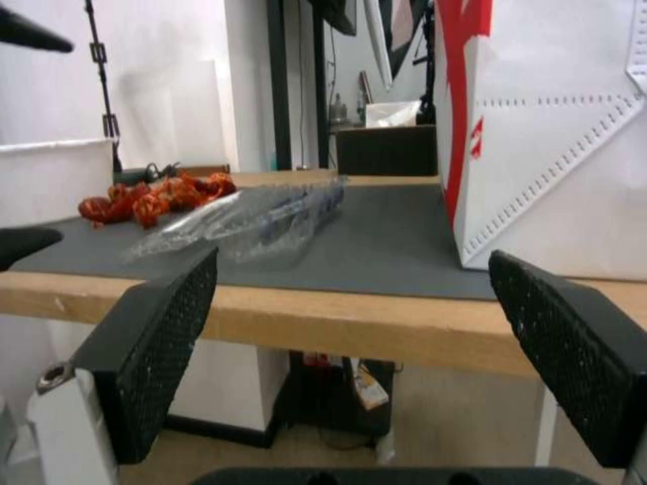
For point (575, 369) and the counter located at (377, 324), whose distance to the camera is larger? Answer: the counter located at (377, 324)
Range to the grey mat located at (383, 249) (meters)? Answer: 0.310 m
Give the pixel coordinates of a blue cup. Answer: I don't see any blue cup in this image.
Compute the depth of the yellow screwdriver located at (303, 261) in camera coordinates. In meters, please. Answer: The camera can't see the yellow screwdriver from here.
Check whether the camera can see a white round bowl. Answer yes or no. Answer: no
